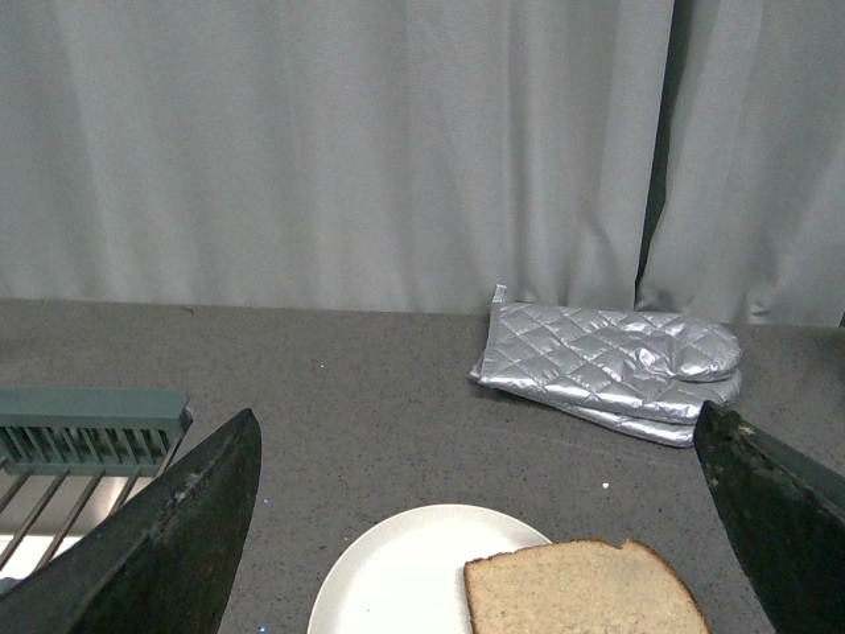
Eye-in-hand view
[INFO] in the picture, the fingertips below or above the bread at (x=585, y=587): above
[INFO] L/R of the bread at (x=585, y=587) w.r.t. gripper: right
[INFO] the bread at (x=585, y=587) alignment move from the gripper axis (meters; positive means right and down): [0.092, 0.239]
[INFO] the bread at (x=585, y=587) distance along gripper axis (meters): 0.122
